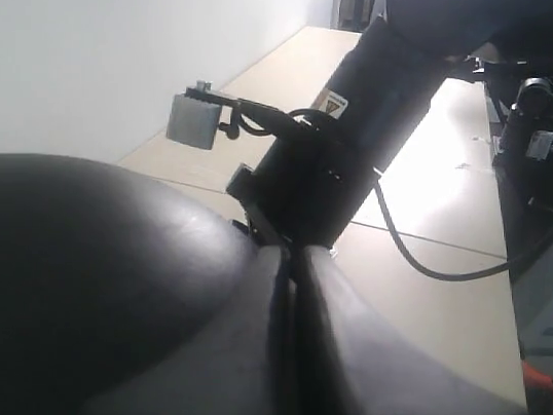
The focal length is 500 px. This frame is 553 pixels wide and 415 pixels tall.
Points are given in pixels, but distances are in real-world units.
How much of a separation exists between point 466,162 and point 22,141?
2.171 ft

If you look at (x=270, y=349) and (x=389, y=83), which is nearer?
(x=270, y=349)

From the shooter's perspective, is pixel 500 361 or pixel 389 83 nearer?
pixel 389 83

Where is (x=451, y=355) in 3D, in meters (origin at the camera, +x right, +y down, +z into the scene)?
(0.174, 0.147, 0.511)

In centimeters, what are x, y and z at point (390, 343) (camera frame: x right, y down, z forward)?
(1.7, 2.0, 7.7)

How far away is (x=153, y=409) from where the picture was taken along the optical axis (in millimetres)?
55

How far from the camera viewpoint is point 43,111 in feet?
1.920

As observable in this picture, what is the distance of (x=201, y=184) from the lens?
713 millimetres

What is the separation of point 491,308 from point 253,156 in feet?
1.325

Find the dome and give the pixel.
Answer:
(78, 258)

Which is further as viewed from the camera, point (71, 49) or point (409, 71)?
point (71, 49)

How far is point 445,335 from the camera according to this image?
0.532 m

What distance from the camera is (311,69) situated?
46.09 inches

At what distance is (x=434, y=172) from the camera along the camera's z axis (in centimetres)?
81.8

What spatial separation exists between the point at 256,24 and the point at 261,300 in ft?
3.446

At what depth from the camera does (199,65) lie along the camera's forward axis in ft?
2.896

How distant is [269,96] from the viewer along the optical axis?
1.007m

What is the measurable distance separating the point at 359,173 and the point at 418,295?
0.290m
